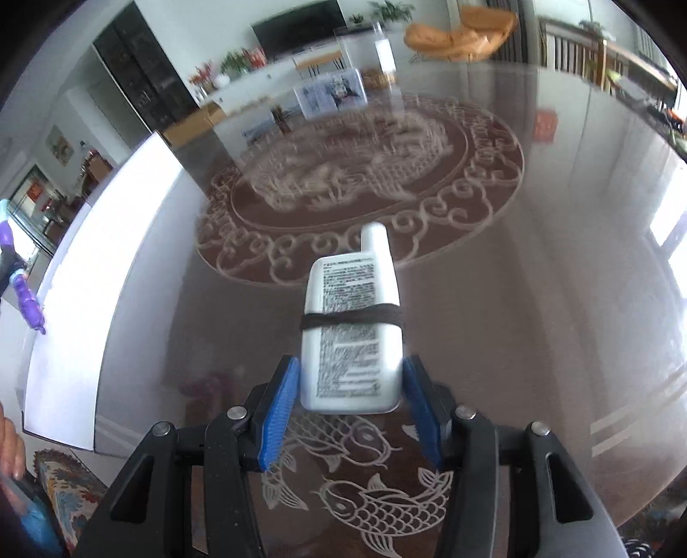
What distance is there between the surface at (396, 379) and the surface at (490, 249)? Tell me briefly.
About 10.3cm apart.
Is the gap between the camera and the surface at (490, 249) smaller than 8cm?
no
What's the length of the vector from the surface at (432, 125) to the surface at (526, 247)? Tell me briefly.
Approximately 18.1cm.
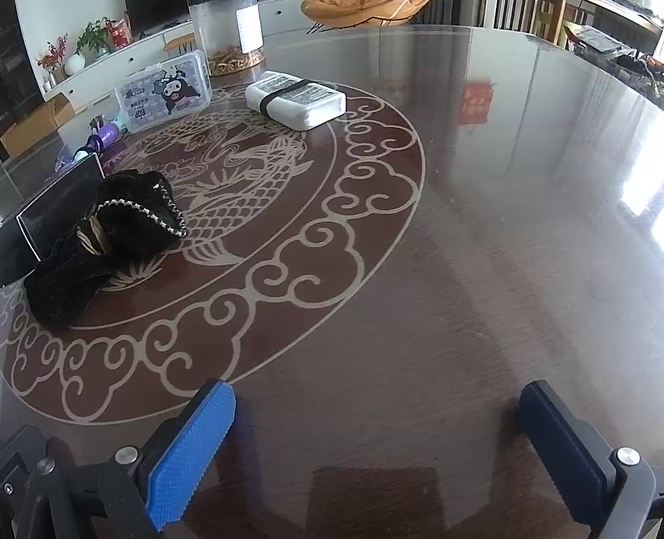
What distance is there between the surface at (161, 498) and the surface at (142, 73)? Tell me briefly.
About 32.9cm apart.
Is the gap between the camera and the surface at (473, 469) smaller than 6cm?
no
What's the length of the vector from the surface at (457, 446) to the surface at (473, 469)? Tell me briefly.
Approximately 1.0cm.
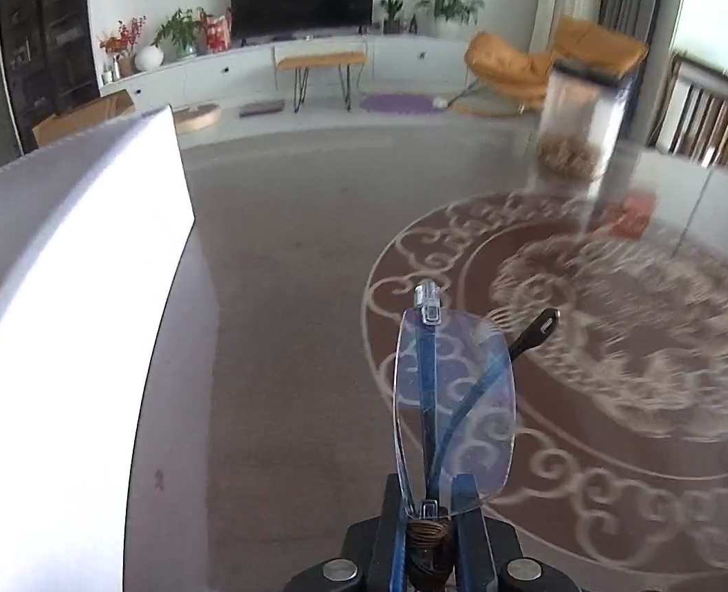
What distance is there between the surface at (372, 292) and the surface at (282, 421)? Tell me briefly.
About 10.4cm apart.
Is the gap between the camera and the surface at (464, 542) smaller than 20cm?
yes
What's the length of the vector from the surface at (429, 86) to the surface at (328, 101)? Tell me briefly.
Approximately 65.8cm.
